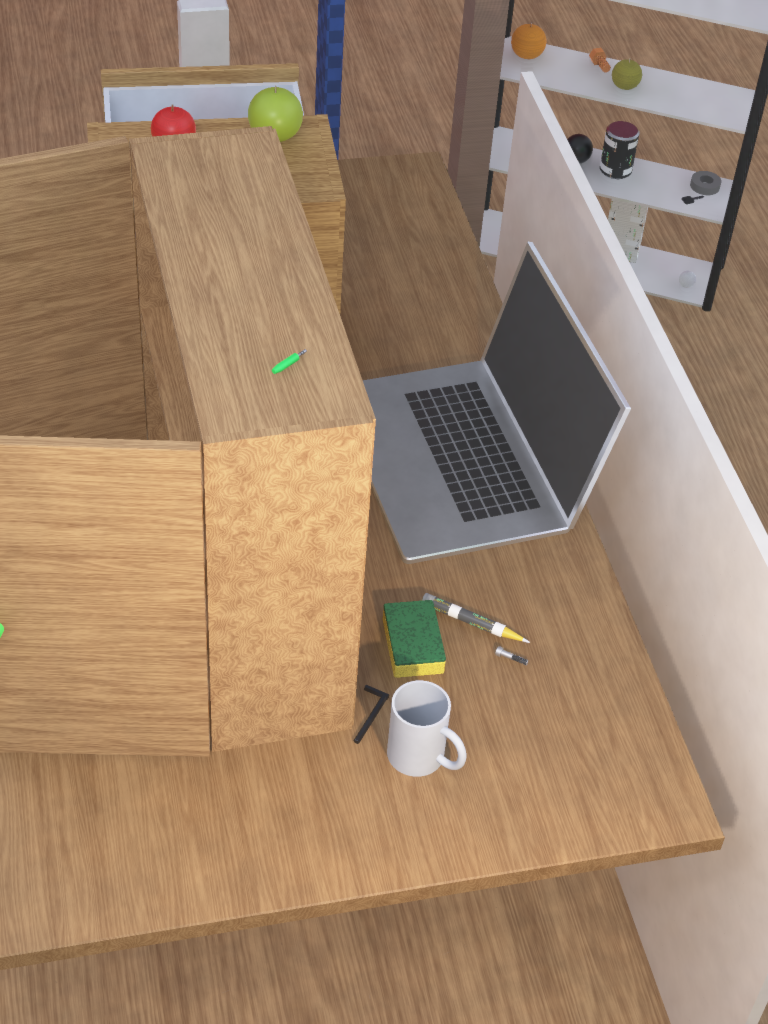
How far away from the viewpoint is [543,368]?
2.356m

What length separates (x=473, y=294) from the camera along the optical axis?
2.656 m

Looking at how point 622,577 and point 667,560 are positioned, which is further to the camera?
point 622,577

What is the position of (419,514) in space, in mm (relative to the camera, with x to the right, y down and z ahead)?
(48, 3, 2305)

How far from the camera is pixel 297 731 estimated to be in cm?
204.3

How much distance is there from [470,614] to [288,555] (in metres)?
0.437

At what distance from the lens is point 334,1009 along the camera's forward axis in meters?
2.666

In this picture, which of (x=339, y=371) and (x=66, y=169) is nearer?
(x=339, y=371)

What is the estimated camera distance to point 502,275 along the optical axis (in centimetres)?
311.2

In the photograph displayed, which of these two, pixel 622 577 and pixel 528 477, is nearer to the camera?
pixel 528 477

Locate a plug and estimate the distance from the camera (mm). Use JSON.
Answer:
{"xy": [287, 362], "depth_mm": 1741}

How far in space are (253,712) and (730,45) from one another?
3.328 meters

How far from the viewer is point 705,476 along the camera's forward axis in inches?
89.26

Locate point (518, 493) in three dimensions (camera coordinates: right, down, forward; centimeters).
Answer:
(18.5, -2.5, 234.2)

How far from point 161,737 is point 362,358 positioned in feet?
2.521

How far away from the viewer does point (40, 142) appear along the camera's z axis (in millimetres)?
4227

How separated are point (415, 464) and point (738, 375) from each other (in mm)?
1597

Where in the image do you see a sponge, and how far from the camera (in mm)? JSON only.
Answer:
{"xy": [413, 638], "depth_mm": 2131}

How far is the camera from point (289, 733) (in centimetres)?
204.2
